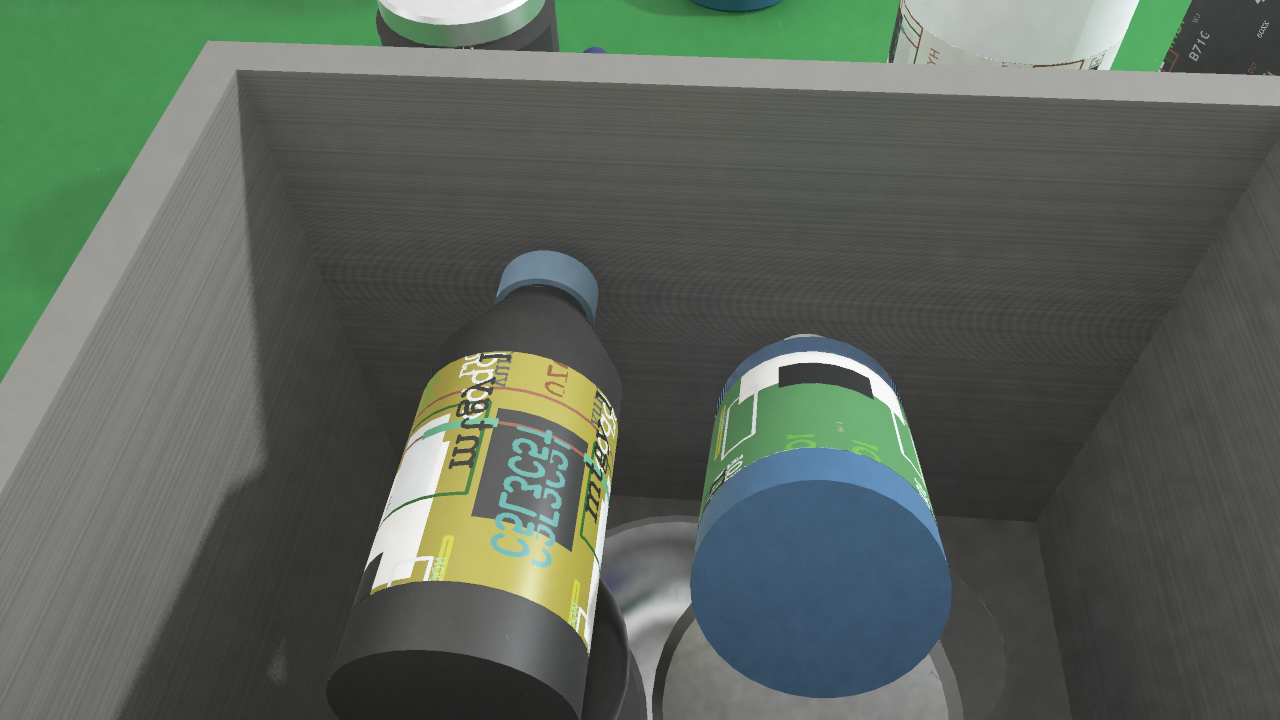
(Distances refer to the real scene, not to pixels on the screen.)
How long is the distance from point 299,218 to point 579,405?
0.420 ft

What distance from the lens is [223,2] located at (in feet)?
2.219

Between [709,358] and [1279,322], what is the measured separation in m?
0.169

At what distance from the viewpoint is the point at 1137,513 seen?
31.8cm

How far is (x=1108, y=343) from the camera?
31.9cm

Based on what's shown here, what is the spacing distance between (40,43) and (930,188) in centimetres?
63.7

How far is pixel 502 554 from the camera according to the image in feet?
0.647

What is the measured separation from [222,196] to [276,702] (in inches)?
6.33

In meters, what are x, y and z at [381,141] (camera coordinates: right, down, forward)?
(-0.074, -0.062, 0.276)

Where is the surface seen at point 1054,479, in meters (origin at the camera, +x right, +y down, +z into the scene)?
(0.166, 0.048, 0.386)

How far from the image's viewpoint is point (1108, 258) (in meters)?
0.288

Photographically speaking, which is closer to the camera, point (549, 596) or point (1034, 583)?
point (549, 596)

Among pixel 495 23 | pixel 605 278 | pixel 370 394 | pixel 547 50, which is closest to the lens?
pixel 605 278

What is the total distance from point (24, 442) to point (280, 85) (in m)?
0.120

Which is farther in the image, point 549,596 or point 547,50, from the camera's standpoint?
point 547,50

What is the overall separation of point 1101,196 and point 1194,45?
0.188m

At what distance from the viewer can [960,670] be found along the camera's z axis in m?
0.312

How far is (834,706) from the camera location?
26.0 cm

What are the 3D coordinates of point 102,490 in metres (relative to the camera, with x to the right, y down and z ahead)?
(-0.118, 0.029, 0.212)

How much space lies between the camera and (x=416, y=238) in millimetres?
306

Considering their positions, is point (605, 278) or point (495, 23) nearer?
point (605, 278)

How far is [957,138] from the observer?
0.848 feet

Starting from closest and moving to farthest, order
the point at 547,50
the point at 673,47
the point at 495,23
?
the point at 495,23 → the point at 547,50 → the point at 673,47
